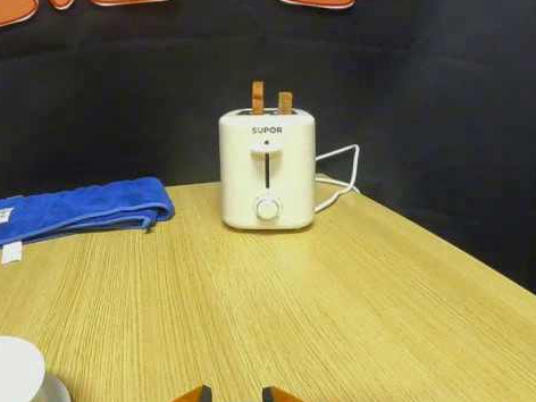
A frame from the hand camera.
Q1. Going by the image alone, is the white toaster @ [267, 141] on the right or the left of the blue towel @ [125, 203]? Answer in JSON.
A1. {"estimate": "right"}

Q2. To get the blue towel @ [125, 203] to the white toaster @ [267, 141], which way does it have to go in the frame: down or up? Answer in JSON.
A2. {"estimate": "up"}

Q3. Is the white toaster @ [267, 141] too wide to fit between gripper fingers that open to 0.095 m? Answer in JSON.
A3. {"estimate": true}

